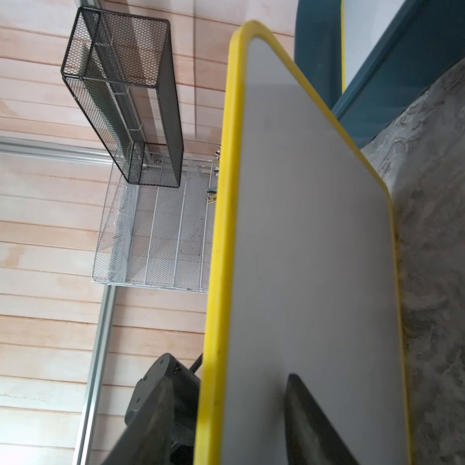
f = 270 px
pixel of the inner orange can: not in the image
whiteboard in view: true
